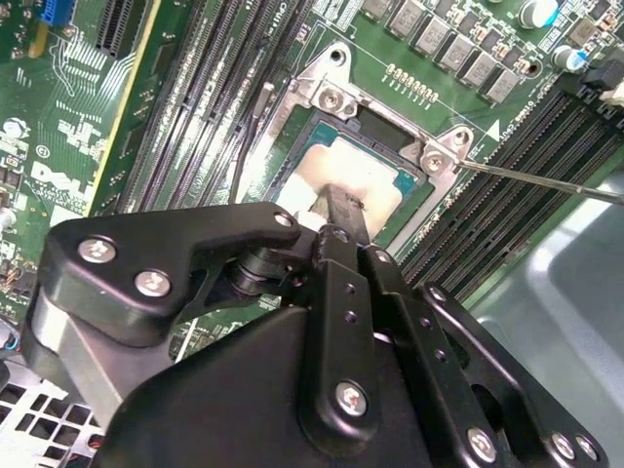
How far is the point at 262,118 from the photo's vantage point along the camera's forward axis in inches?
5.71

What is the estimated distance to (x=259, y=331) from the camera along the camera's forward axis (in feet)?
0.25

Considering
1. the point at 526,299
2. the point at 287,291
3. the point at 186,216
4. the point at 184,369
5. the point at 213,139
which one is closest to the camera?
the point at 184,369

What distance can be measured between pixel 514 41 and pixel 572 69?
0.070 feet

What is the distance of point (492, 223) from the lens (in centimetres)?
16.7

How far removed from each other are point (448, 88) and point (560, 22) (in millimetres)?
40

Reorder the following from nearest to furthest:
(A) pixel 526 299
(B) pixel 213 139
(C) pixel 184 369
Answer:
(C) pixel 184 369, (B) pixel 213 139, (A) pixel 526 299

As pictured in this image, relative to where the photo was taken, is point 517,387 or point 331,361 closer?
point 331,361

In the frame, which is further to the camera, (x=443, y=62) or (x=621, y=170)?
(x=621, y=170)

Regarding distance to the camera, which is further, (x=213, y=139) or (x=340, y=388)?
(x=213, y=139)

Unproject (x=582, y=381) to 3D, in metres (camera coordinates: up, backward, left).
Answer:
(-0.053, -0.134, -0.095)

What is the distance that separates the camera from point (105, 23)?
0.12 meters

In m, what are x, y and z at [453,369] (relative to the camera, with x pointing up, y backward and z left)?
(-0.029, -0.082, -0.031)

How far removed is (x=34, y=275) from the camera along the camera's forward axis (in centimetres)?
18.3

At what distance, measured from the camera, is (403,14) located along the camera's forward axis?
12.3cm

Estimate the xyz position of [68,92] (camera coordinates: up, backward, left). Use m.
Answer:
(0.052, -0.141, 0.089)

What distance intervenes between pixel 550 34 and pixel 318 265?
0.12 meters

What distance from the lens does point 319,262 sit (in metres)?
0.10

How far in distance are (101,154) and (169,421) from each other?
133mm

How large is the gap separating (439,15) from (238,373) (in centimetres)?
12.8

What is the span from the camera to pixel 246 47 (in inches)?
5.22

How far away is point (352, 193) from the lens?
153 mm

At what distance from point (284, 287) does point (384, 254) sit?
3.9 cm
